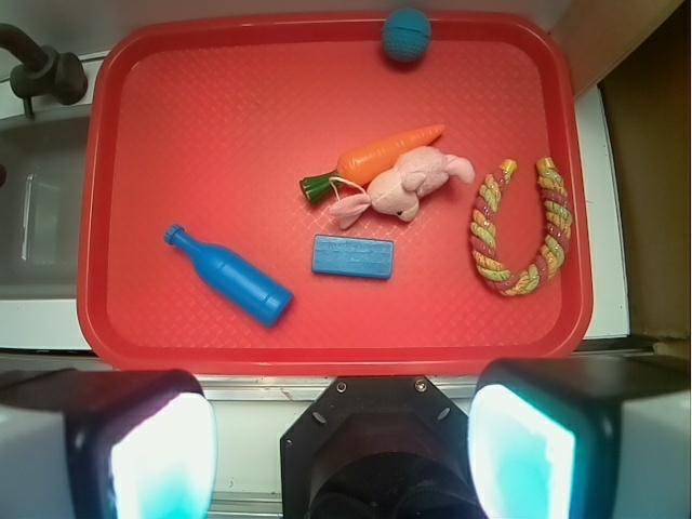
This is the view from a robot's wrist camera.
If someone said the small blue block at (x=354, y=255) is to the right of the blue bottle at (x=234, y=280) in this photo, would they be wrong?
No.
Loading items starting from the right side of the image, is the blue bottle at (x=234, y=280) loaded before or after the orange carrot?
After.
